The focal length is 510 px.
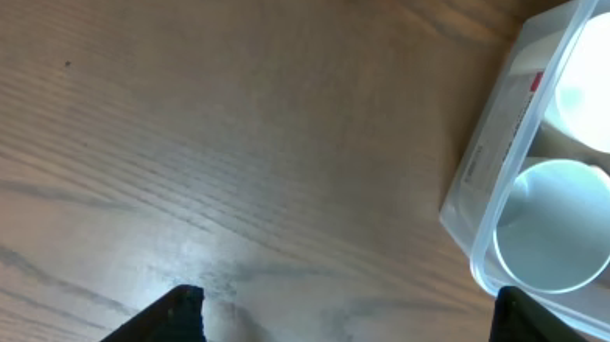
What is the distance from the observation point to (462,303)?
377mm

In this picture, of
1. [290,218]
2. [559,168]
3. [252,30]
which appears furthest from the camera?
[290,218]

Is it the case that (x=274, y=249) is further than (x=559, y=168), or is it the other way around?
(x=274, y=249)

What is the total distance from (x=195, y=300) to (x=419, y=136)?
0.920 feet

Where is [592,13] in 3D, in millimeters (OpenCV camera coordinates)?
(156, -86, 258)

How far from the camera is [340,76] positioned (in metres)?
0.343

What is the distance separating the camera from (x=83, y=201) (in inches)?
13.75

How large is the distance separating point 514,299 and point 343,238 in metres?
0.279

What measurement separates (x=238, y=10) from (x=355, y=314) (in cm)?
23.0

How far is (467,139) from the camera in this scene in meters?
0.355

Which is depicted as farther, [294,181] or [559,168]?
[294,181]

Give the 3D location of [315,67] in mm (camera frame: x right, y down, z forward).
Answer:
(7, -71, 341)

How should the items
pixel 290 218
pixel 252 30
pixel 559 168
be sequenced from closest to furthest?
pixel 559 168, pixel 252 30, pixel 290 218

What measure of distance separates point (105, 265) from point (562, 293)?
0.980 feet

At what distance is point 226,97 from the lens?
0.342m

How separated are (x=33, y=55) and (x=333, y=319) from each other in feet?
0.887

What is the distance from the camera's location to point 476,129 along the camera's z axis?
0.348 meters

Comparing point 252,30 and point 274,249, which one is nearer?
point 252,30

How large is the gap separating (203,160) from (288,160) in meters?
0.058

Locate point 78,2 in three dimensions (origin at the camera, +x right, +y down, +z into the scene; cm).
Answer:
(-14.5, -10.9, 32.6)

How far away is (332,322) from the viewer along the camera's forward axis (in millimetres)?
374

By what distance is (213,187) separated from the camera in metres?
0.352

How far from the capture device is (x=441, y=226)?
365mm
